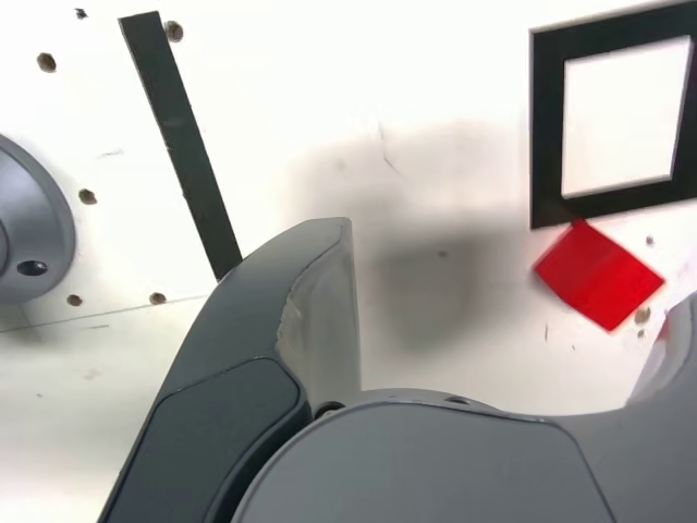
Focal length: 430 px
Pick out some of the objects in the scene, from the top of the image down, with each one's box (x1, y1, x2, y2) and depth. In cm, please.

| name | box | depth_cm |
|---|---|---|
| black square frame | [530, 1, 697, 229] | 20.8 |
| black strip | [120, 12, 243, 280] | 20.2 |
| red cube | [535, 220, 664, 331] | 22.1 |

